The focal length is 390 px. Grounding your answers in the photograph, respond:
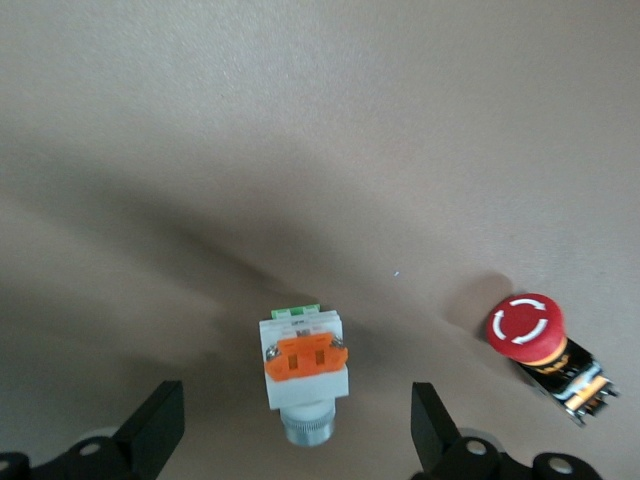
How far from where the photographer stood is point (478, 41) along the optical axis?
0.551 feet

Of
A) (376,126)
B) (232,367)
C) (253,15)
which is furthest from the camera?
(232,367)

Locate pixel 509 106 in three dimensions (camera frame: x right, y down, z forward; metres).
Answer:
(0.087, -0.064, 0.180)

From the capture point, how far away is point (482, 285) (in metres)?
0.208

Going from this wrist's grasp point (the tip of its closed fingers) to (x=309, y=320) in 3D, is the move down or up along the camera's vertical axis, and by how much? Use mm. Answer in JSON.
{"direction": "up", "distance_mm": 27}

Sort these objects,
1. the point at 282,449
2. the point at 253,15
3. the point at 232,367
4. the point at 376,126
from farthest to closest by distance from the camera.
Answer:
the point at 282,449 > the point at 232,367 > the point at 376,126 > the point at 253,15

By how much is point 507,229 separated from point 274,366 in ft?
0.445

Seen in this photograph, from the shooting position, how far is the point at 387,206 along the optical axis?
0.184 metres

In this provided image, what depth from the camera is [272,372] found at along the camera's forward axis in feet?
0.547

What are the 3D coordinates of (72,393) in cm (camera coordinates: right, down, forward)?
(-11.8, 7.0, 18.1)

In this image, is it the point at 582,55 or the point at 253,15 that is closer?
the point at 253,15

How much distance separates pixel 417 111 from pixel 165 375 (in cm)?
17.2

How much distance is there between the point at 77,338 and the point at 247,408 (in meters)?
0.089

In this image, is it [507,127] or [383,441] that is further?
[383,441]

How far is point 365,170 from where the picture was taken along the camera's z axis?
176 millimetres

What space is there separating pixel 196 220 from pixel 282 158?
0.046 meters

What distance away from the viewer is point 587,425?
0.855 ft

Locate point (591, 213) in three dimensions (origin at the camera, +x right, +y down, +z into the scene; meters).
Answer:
(0.145, -0.017, 0.208)

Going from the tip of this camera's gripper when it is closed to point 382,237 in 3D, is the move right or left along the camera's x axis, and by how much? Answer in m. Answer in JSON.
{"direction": "right", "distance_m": 0.039}

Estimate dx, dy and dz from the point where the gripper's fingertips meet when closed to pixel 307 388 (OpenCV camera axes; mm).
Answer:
(3, 2, 7)

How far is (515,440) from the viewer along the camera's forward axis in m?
0.251

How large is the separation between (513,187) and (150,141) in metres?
0.170

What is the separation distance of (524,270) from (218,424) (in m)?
0.184

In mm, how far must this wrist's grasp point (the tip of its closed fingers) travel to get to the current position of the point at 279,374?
11

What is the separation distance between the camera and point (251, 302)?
0.185 meters

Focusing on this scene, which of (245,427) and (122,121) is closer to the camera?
(122,121)

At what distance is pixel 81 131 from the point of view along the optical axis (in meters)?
0.149
